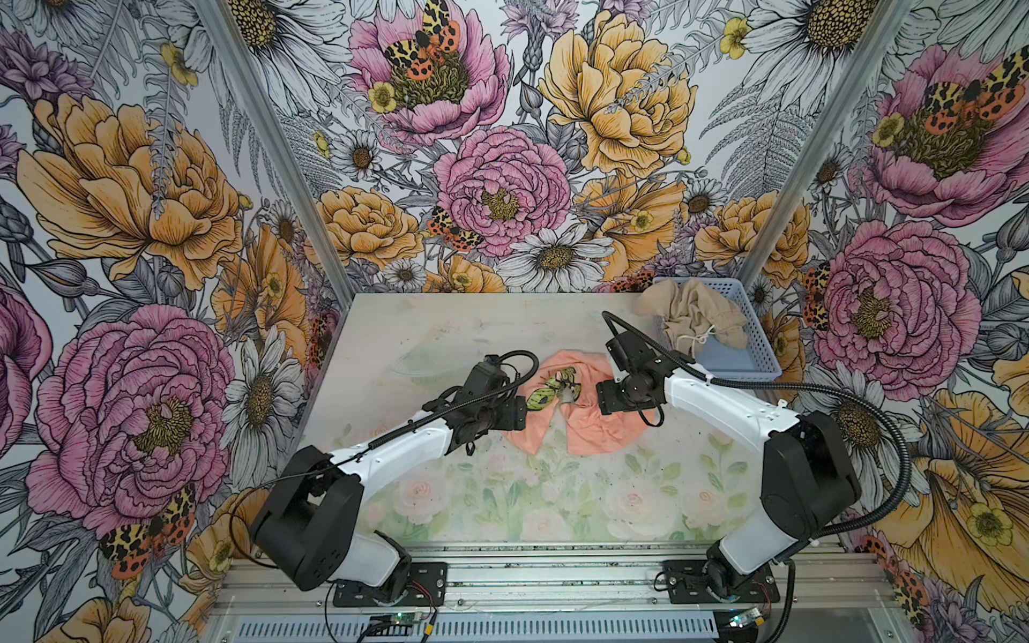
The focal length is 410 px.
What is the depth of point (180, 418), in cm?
66.8
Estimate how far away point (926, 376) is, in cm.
68.9
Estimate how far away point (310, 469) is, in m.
0.45
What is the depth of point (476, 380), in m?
0.69
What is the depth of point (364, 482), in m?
0.46
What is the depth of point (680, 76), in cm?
82.9
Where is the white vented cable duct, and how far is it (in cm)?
(673, 628), 71.7 cm
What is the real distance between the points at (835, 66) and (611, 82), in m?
0.44
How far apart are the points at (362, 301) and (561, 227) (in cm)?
63.6
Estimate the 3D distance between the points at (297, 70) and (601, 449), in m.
1.01
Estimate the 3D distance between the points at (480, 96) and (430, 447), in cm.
71.3
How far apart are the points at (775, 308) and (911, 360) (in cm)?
39.6
